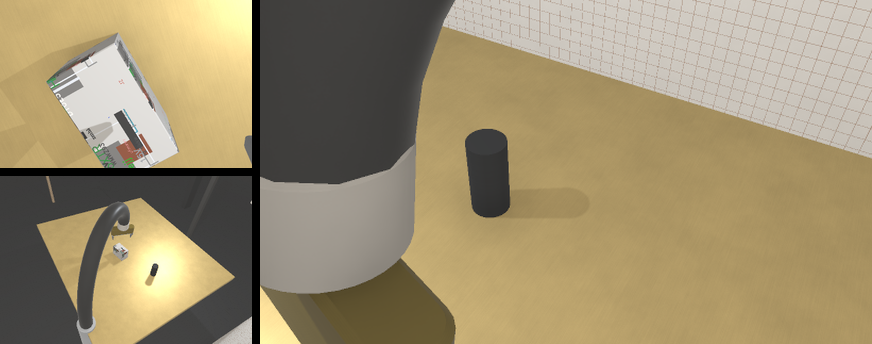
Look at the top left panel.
[INFO] Euclidean distance to the box from fingertips: 0.069 metres
